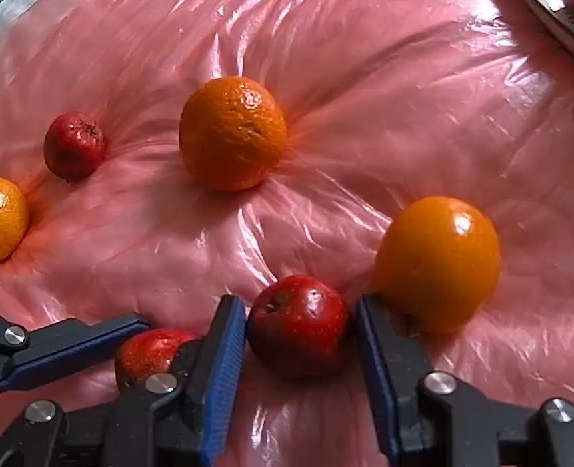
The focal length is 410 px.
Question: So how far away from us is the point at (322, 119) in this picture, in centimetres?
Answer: Depth: 16.0 centimetres.

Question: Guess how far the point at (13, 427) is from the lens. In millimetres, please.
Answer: It's 63 millimetres away.

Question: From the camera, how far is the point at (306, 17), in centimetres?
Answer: That's 17.7 centimetres.

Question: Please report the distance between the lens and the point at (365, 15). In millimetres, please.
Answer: It's about 169 millimetres away.

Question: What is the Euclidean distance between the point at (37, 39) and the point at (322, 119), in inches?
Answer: Somewhere around 8.1 inches.

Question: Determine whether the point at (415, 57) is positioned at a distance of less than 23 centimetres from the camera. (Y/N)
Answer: Y

